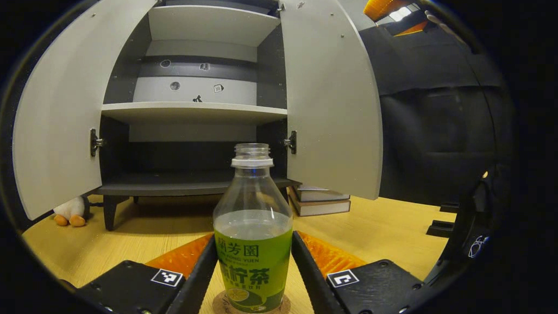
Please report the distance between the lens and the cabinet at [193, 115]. about 37.8 centimetres
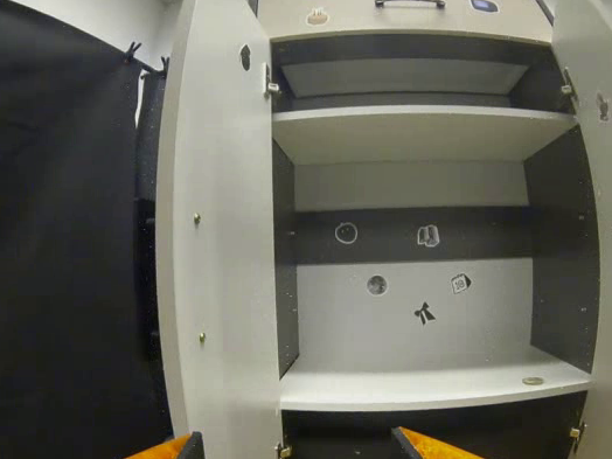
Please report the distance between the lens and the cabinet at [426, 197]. about 72.0 centimetres
